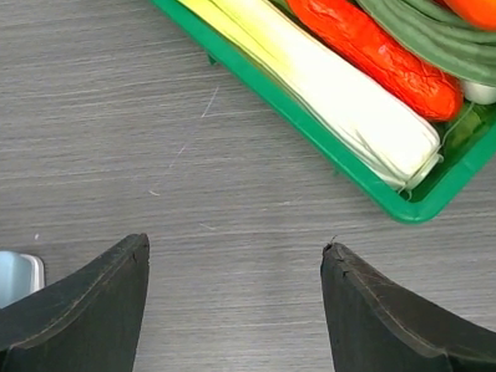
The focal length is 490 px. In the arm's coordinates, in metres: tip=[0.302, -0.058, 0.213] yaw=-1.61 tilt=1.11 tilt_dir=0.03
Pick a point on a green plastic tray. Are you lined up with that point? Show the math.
Green plastic tray: pixel (419, 207)
Where the gripper would land if it went straight down: (272, 281)
Error right in the picture ≈ 0.089 m
Error up in the picture ≈ 0.039 m
Picture right, in the arm's axes = (cos(yaw), sin(yaw)) = (cos(-1.61), sin(-1.61)) = (-0.039, -0.999)
Picture up, in the arm's axes = (-sin(yaw), cos(yaw)) = (0.999, -0.039)
Move = error right · picture right + error up · picture up = 0.089 · (-0.039, -0.999) + 0.039 · (0.999, -0.039) = (0.035, -0.090) m
New position = tip + move = (0.302, -0.058) + (0.035, -0.090) = (0.337, -0.148) m
Distance to move = √(0.035² + (-0.090)²) = 0.097 m
Lined up (within 0.02 m)? 0.097 ≥ 0.02, so no
